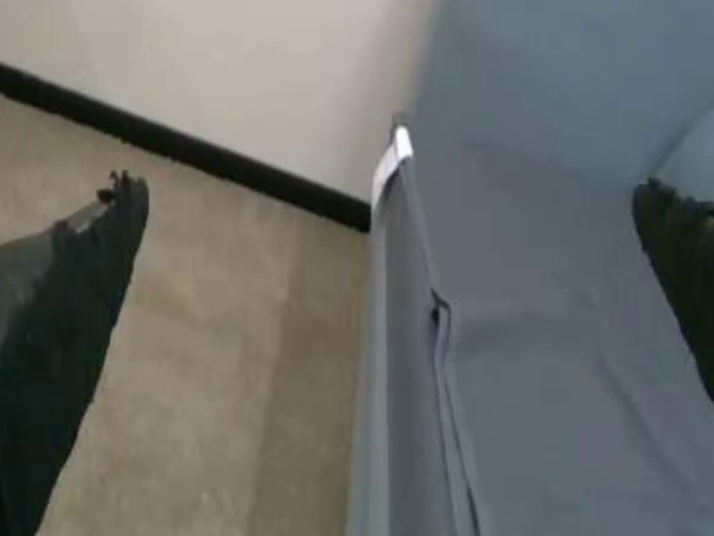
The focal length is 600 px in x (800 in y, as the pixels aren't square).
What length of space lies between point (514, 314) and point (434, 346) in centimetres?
10.9

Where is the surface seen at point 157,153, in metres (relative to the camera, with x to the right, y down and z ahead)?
(-0.401, -0.175, 1.181)

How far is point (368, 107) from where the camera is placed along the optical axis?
3.767ft

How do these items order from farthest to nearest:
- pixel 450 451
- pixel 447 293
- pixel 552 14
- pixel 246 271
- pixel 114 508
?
pixel 246 271 > pixel 552 14 > pixel 114 508 > pixel 447 293 > pixel 450 451

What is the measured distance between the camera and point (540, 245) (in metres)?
0.687

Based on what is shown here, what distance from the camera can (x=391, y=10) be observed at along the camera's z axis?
3.527ft

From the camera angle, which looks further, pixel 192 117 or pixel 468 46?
pixel 192 117

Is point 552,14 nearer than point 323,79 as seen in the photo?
Yes

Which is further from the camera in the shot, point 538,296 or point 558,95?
point 558,95

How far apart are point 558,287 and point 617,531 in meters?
0.250

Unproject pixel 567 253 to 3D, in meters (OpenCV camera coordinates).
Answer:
(0.245, -0.014, 0.697)

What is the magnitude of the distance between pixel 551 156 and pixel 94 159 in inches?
32.41

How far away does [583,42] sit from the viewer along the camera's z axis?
917 millimetres

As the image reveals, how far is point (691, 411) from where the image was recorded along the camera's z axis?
54.9 cm

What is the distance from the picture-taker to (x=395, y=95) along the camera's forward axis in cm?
113.9

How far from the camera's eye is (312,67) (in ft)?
3.672

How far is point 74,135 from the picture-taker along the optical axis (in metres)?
1.129

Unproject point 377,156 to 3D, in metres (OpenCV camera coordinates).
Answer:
(0.043, -0.170, 1.189)

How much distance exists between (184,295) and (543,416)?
636mm

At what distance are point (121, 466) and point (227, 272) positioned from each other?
35.7cm

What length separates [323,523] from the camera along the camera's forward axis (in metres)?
0.763

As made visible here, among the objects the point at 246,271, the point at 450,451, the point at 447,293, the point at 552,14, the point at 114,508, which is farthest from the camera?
the point at 246,271

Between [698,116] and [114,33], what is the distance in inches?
40.51
